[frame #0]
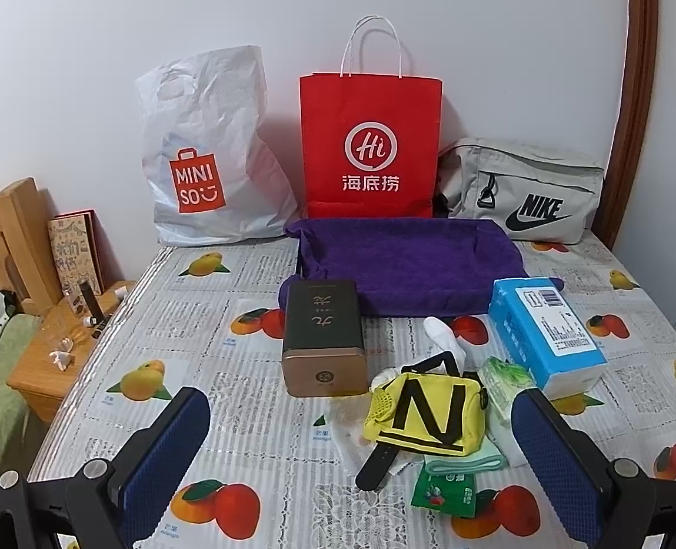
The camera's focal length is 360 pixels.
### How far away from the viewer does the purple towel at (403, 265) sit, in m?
0.551m.

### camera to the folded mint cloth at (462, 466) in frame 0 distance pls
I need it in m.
0.269m.

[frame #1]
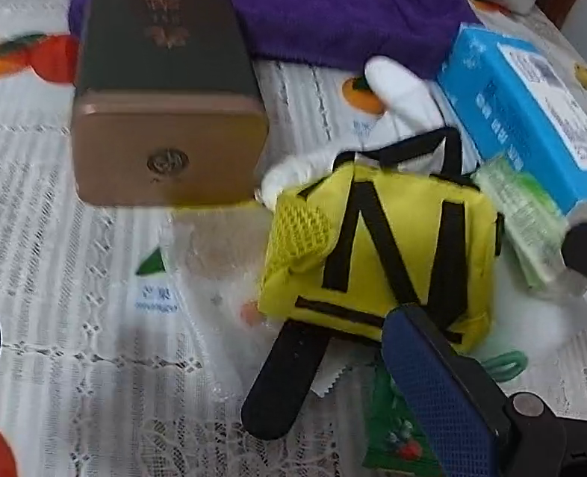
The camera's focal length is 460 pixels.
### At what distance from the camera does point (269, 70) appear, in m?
0.290m.

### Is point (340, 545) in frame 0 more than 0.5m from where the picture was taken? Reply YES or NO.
NO.

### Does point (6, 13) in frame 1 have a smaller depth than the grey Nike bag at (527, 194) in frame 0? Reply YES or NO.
YES.

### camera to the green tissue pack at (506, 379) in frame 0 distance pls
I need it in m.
0.296m.

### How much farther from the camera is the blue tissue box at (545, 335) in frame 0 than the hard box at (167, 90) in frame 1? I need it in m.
0.176m.

